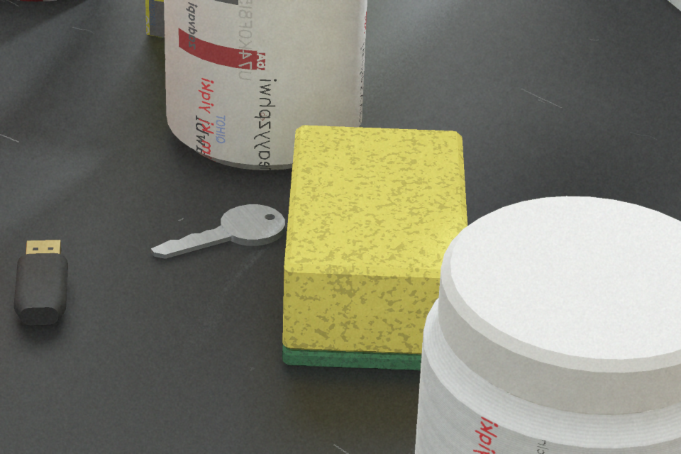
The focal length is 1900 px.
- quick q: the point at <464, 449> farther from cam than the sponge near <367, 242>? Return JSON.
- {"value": false}
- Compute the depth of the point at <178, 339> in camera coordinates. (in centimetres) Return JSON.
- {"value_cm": 64.2}
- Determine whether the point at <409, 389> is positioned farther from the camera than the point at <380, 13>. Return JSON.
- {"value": false}
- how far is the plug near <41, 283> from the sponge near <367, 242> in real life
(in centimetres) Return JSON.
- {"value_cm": 11.5}
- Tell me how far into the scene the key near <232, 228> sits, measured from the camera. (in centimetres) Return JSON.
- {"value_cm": 69.4}
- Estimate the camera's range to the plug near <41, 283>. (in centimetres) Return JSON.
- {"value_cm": 64.9}
